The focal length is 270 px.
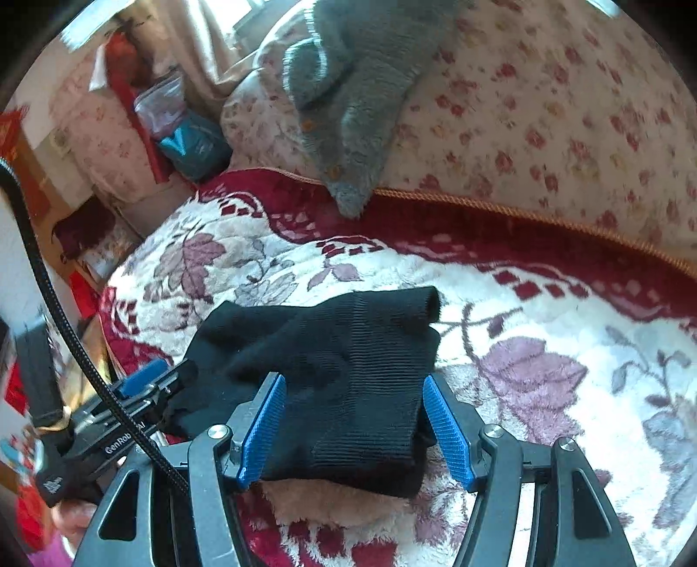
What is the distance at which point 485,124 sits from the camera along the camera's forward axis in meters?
0.26

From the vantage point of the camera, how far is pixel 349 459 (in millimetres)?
117

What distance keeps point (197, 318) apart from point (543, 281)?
0.49 metres

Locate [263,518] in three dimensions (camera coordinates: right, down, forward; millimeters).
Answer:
(-73, 172, 162)

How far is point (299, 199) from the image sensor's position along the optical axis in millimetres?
481

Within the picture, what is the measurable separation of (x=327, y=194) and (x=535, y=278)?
0.36 metres

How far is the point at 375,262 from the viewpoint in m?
0.34

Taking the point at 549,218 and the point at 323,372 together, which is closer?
the point at 323,372

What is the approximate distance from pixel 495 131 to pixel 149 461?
0.43 m

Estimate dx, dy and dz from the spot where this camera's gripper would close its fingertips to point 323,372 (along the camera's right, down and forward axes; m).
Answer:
(-0.020, 0.005, 0.042)

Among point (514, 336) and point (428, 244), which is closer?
point (514, 336)

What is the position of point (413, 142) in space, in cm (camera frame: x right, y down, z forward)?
(9.1, -24.6, 33.5)

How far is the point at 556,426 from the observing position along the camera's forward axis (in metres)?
0.13

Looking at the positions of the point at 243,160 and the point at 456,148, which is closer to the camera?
the point at 456,148

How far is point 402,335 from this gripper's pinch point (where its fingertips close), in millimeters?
42

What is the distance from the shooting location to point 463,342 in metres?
0.21

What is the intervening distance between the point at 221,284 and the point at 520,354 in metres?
0.44

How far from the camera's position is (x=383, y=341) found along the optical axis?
0.15 m

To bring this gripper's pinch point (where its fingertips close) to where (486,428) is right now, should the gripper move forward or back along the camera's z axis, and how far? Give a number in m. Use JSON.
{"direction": "back", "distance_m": 0.057}

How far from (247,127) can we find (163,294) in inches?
18.93

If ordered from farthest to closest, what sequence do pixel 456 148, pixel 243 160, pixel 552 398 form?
pixel 243 160 → pixel 456 148 → pixel 552 398

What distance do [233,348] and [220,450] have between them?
0.18 meters

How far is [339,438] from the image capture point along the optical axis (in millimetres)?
127

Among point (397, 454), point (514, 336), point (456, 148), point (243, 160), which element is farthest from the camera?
point (243, 160)

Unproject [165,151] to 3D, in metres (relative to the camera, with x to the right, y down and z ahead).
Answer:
(-0.621, -0.525, 0.617)

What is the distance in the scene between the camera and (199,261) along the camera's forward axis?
0.41m

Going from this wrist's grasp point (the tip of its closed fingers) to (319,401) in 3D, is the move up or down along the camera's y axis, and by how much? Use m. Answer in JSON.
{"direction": "down", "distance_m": 0.021}
